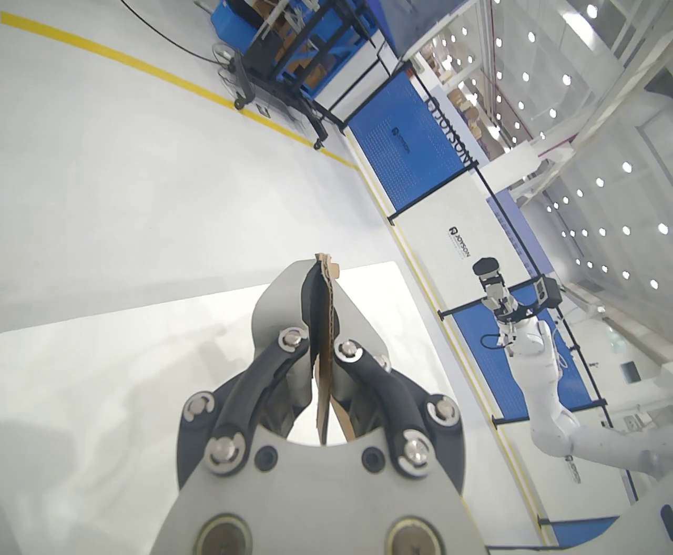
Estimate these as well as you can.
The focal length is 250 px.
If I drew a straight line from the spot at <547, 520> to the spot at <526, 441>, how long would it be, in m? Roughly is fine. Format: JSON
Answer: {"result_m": 1.0}
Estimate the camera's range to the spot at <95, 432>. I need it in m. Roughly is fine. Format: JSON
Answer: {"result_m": 0.2}
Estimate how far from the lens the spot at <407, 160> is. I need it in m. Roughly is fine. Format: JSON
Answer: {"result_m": 3.3}
